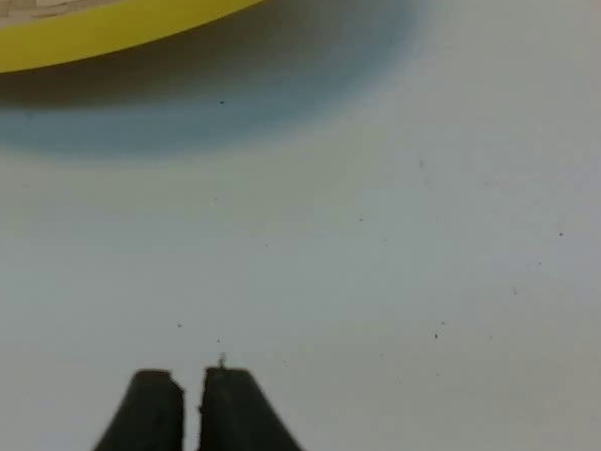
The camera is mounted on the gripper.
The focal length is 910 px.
more distant: the point at (x=151, y=55) or the point at (x=321, y=188): The point at (x=151, y=55).
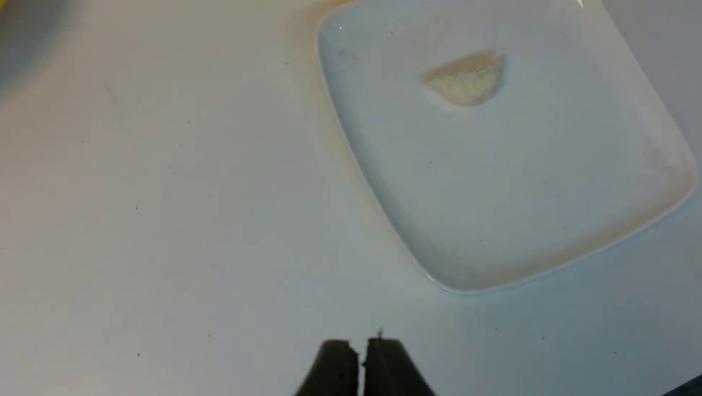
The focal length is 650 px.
more distant: the point at (x=109, y=29) or the point at (x=192, y=342): The point at (x=109, y=29).
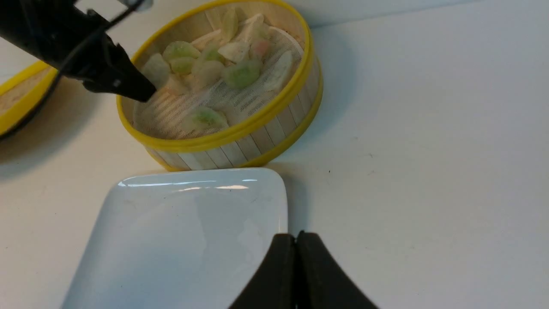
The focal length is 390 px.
more distant: the point at (x=345, y=283) or the point at (x=283, y=159): The point at (x=283, y=159).
